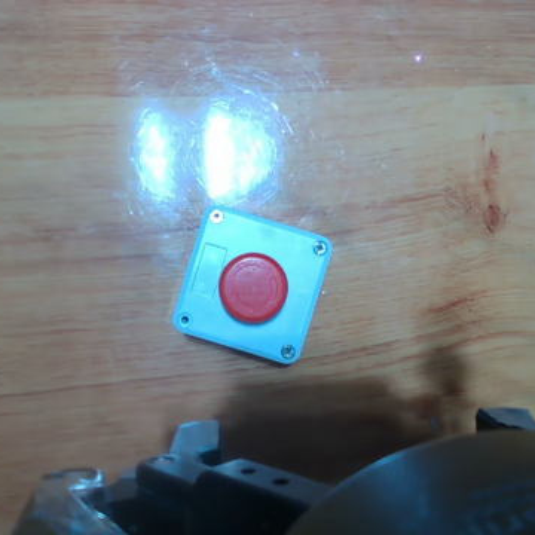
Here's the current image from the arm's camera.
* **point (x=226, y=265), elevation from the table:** 8.5 centimeters
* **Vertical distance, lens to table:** 42.8 centimeters
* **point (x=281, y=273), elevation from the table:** 8.7 centimeters
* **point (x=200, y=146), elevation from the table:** 0.0 centimeters
